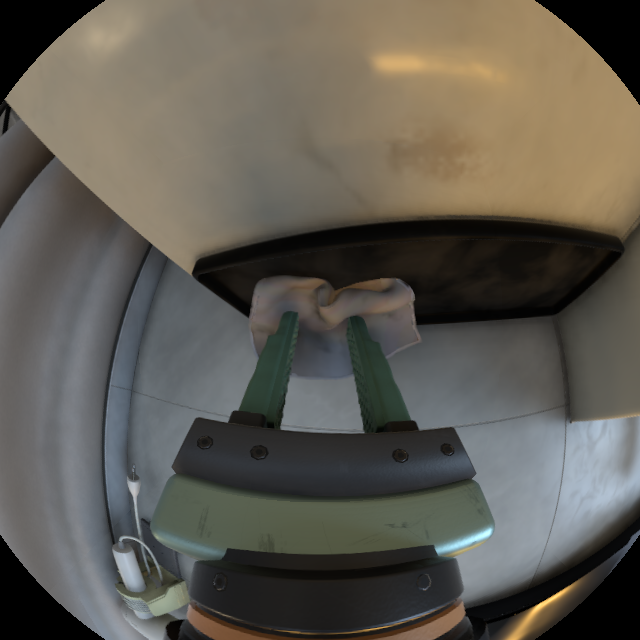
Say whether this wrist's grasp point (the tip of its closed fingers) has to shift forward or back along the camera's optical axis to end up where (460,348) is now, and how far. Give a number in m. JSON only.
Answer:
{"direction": "forward", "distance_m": 0.024}

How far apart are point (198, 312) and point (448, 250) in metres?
0.31

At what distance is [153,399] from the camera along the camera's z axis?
0.27 m

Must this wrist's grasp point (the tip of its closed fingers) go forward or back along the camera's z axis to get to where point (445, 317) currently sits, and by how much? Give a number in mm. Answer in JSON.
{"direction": "forward", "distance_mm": 26}

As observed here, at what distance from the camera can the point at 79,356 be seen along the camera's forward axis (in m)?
0.19

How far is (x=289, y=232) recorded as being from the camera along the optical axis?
12.1cm

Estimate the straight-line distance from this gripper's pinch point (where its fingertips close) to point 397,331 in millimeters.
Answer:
59

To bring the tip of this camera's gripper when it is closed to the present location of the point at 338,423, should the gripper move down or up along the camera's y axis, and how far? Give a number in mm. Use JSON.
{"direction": "down", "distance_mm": 92}

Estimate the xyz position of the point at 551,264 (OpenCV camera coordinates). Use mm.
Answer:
(166, -40, 103)

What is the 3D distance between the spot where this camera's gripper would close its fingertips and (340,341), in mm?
22

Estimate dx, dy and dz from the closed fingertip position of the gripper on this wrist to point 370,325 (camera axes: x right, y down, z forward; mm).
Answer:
(37, 1, 6)

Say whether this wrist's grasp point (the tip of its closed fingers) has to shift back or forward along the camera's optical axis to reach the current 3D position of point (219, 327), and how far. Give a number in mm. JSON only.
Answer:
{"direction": "forward", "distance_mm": 109}

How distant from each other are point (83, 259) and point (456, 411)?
0.53 meters

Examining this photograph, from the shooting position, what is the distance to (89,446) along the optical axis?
171 millimetres

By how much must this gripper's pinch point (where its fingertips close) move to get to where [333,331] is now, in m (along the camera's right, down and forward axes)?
(0.008, 0.006, 0.011)

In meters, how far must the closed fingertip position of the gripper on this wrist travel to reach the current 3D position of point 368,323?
0.04

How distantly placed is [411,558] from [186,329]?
34.3 centimetres

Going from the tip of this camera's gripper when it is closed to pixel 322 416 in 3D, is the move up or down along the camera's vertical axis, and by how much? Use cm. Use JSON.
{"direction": "down", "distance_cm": 8.8}

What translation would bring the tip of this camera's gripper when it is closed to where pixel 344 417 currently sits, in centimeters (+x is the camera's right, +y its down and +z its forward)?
(2.0, 8.7, 3.2)

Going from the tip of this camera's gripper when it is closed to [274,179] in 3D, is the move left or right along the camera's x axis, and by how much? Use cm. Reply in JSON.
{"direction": "left", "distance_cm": 2.2}
